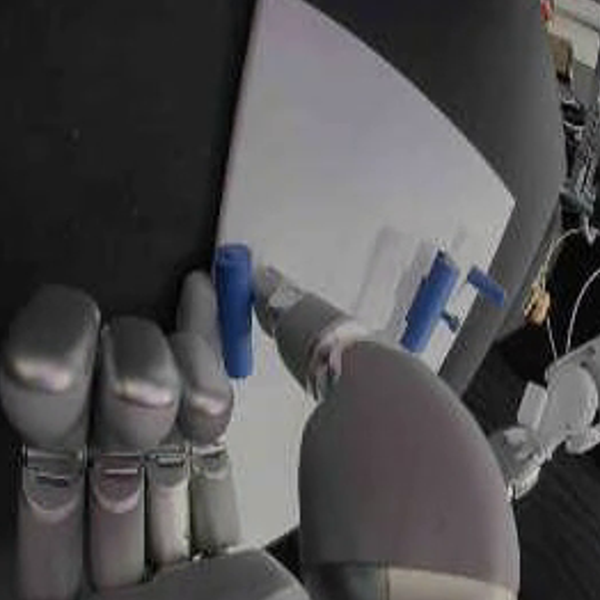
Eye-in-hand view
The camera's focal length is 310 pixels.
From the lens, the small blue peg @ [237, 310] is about 11.7 centimetres away.
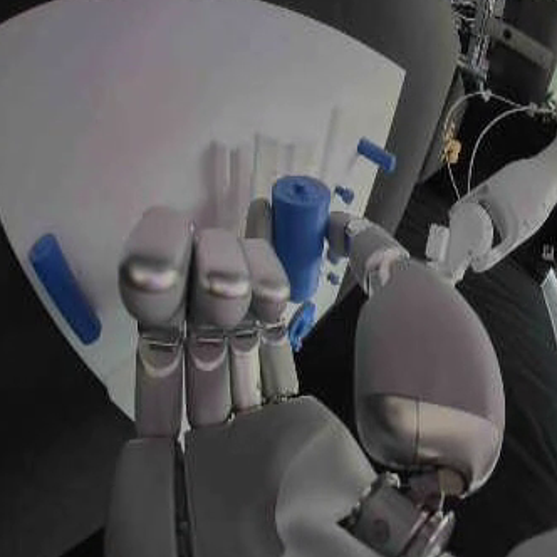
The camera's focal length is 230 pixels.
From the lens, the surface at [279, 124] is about 14.0 centimetres away.
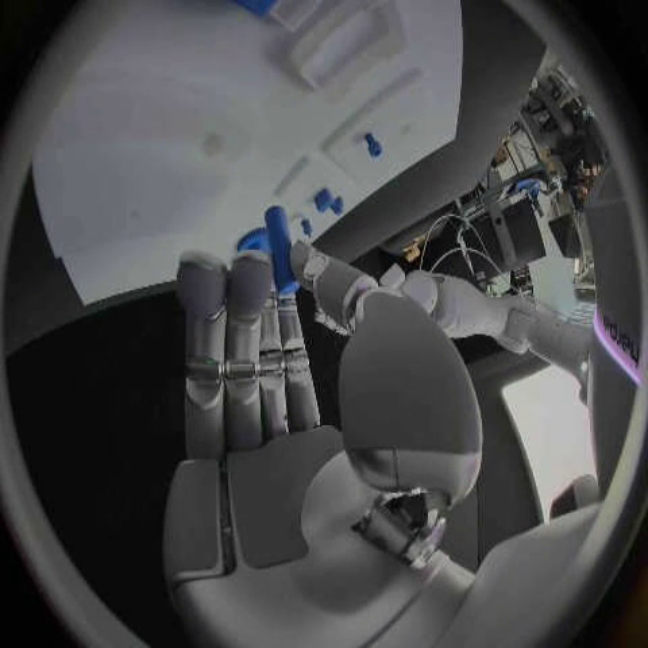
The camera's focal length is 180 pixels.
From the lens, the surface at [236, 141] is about 10.2 centimetres away.
